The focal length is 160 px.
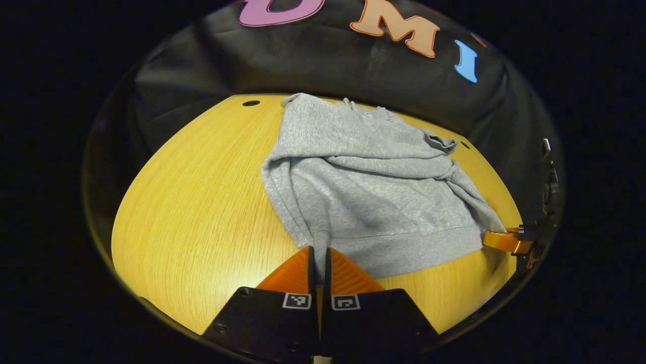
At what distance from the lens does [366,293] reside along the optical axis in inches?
2.58

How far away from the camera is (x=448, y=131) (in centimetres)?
51.9

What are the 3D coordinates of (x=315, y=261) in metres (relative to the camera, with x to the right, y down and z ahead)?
(-0.006, 0.070, 0.118)

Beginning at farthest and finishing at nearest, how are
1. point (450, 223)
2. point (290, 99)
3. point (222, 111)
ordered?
point (222, 111) → point (290, 99) → point (450, 223)

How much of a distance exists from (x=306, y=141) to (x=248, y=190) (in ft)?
0.34

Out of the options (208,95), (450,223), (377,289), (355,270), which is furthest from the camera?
(208,95)

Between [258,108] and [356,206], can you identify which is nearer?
[356,206]

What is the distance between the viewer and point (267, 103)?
38.0cm

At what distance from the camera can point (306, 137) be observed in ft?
0.70

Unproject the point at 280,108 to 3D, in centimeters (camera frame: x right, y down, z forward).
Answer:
(-11.0, -22.5, 36.4)

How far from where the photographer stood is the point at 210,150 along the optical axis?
0.22m

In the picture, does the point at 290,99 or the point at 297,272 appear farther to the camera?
the point at 290,99

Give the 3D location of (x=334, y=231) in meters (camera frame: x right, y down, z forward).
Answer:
(0.011, 0.051, 0.152)

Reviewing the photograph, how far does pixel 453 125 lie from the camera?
1.624ft

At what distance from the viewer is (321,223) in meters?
0.15

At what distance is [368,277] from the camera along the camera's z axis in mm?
90

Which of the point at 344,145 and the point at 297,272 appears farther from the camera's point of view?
the point at 344,145

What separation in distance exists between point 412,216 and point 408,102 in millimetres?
510

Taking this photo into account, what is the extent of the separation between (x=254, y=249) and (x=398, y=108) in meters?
0.62

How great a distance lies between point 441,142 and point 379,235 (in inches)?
10.14

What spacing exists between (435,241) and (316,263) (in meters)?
0.15

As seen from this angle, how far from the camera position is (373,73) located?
0.38 m

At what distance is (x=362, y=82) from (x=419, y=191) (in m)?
0.44
